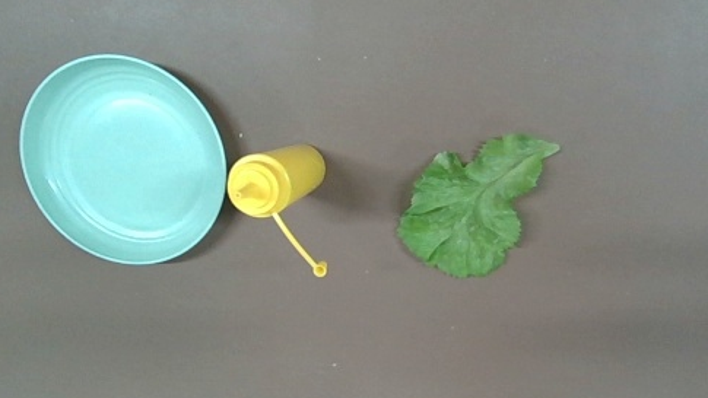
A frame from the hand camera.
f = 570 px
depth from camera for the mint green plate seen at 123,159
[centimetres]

55.2 centimetres

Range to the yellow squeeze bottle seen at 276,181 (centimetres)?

40.6 centimetres

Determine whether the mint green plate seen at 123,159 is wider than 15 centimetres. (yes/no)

yes

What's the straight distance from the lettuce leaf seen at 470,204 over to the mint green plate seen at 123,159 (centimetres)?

34.3 centimetres

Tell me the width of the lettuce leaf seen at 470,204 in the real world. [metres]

0.102 metres

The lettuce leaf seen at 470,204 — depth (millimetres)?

545 millimetres

